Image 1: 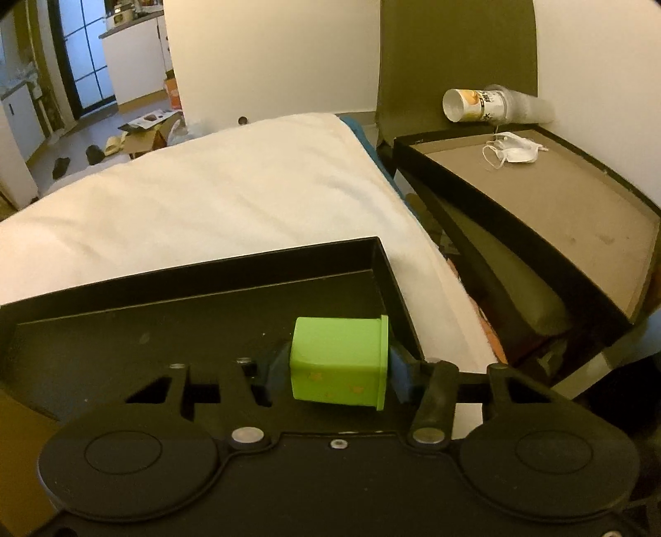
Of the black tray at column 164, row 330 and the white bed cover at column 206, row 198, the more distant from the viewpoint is the white bed cover.
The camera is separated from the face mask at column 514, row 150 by thirty-eight centimetres.
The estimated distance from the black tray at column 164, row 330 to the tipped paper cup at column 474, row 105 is forty-nine centimetres.
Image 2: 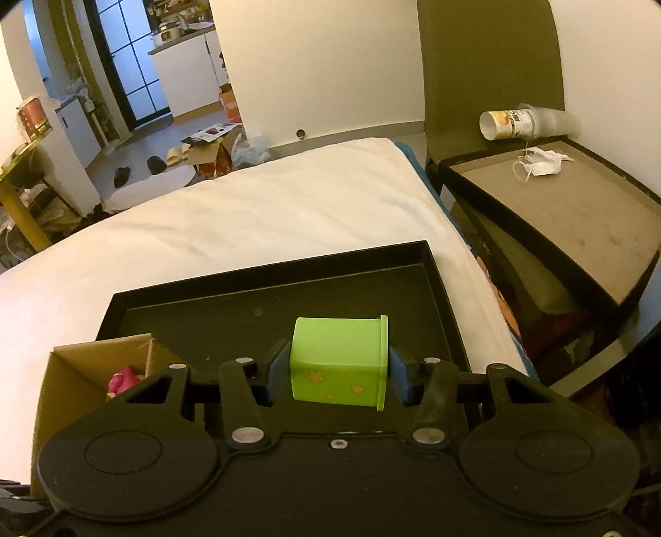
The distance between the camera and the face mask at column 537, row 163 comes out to forty-two centimetres.
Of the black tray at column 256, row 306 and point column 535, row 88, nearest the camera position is the black tray at column 256, row 306.
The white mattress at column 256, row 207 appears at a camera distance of forty-two centimetres.
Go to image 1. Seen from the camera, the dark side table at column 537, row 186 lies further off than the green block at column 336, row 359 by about twenty-two centimetres.
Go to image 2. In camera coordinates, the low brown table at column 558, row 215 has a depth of thirty-five centimetres.
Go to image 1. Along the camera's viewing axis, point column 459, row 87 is forty-three centimetres out.
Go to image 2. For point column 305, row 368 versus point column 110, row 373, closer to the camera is point column 305, row 368.
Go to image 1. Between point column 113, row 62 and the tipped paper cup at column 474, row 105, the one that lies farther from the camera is point column 113, row 62.
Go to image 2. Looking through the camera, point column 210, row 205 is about forty-four centimetres away.
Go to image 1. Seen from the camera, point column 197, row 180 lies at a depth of thirty centimetres.
